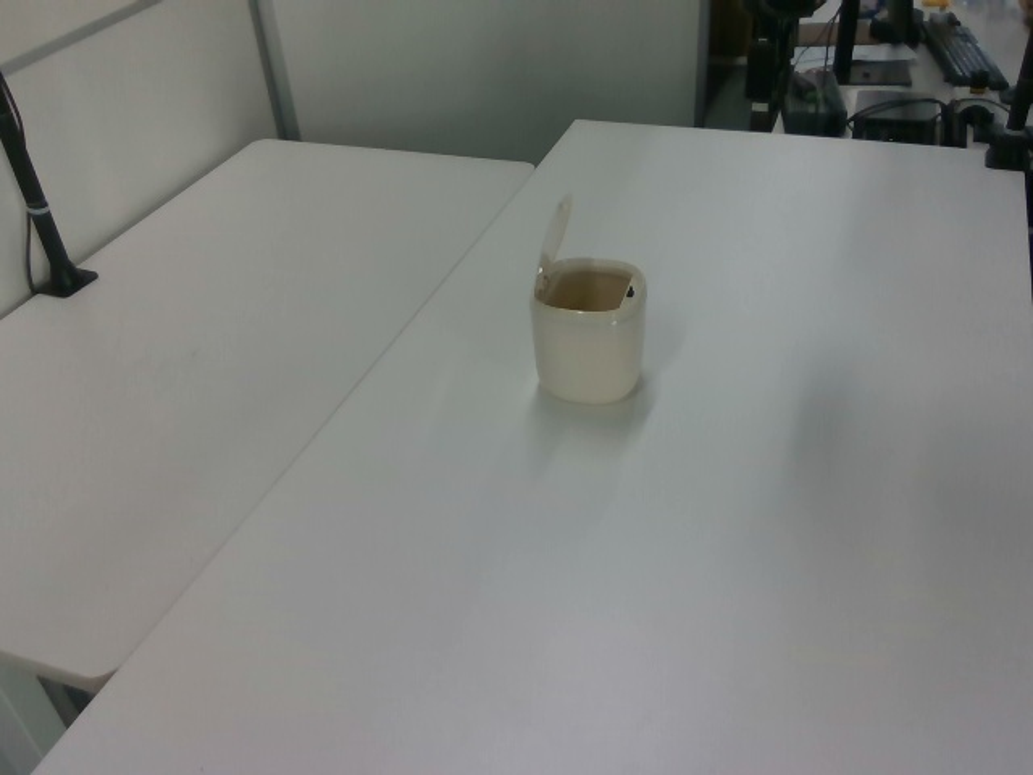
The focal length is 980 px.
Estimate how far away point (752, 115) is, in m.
1.031
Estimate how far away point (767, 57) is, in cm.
96.6
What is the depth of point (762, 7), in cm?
97.0
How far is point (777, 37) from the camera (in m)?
0.980
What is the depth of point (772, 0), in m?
0.961
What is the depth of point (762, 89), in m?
0.989
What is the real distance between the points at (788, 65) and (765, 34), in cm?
10.8
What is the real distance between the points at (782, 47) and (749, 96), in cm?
6.1
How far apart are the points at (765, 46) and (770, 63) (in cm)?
1.8
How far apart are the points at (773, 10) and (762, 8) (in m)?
0.011
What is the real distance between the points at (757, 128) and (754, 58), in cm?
8.6
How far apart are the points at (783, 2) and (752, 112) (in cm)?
11.3
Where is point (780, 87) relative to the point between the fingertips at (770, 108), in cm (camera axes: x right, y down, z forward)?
1.7, -3.0, 2.5
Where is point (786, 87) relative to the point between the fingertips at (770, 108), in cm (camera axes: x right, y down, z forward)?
2.4, -3.0, 2.2
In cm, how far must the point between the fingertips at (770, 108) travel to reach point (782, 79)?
4.5
